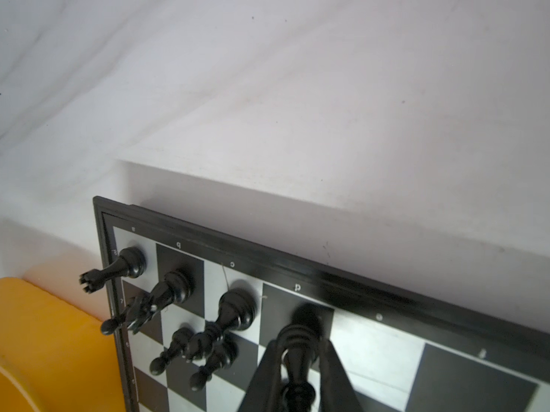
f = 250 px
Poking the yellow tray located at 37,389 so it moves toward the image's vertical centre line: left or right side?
Left
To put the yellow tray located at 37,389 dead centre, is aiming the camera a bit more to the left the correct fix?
Yes
